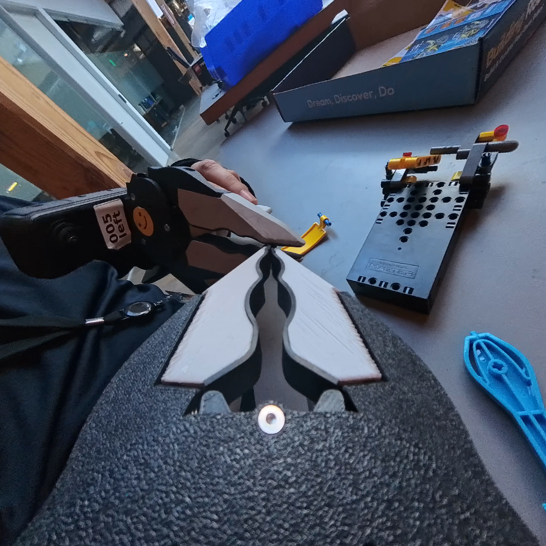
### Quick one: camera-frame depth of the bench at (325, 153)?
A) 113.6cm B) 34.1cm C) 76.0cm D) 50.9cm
B

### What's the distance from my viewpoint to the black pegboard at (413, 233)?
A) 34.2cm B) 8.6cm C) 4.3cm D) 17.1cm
D

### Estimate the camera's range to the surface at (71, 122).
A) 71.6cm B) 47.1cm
A

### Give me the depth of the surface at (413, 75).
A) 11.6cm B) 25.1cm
B

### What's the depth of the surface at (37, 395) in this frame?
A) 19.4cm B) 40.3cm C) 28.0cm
A

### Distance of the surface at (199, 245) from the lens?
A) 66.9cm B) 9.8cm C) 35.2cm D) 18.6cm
D

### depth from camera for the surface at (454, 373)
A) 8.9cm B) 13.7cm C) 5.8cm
B

